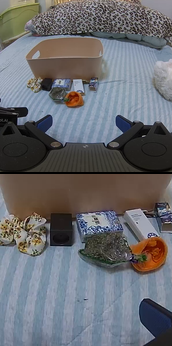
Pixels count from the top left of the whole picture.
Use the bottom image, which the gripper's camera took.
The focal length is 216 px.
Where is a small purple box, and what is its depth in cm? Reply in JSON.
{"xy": [165, 216], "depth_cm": 32.4}
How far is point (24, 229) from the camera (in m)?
0.32
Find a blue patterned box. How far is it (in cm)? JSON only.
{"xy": [99, 225], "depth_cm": 31.4}
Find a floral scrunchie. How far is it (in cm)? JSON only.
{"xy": [21, 234], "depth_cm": 30.1}
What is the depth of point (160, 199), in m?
0.35
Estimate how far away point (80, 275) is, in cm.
28.4
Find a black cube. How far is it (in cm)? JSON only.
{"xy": [60, 233], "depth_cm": 30.3}
